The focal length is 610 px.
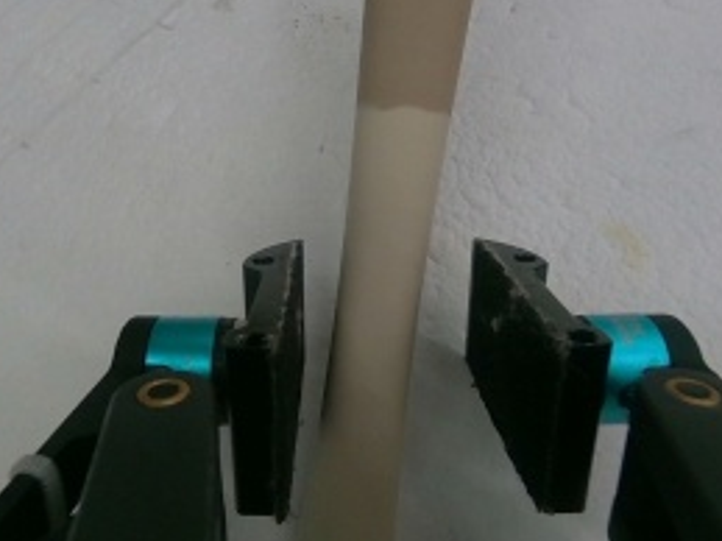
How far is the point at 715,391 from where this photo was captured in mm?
68

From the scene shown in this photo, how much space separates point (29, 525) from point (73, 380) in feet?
0.187

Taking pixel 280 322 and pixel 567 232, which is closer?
pixel 280 322

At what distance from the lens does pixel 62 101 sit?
0.141 m

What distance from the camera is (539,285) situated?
82mm

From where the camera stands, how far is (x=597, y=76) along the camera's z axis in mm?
142

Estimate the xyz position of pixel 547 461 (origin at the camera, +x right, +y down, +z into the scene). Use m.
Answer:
(0.022, 0.023, 0.074)

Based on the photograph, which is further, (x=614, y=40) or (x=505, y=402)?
(x=614, y=40)

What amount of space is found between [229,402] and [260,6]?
12.3cm

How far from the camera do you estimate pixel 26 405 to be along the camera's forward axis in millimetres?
107

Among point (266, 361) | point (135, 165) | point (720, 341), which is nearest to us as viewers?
point (266, 361)

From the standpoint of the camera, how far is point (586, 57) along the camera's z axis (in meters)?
0.145

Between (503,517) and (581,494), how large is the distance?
0.026 meters

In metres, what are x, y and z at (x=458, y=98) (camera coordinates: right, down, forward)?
(0.022, -0.039, 0.140)

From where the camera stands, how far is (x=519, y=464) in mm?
83

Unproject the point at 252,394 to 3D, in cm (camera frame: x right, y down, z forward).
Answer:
(-1.2, 1.4, 6.6)

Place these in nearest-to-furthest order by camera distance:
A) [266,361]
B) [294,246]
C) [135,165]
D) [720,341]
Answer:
[266,361], [294,246], [720,341], [135,165]

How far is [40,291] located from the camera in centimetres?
11.6

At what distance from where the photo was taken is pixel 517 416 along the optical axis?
0.267 feet

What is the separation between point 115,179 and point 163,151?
12 mm

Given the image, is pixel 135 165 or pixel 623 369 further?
pixel 135 165

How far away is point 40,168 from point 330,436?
9.4cm

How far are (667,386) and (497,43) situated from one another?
105mm
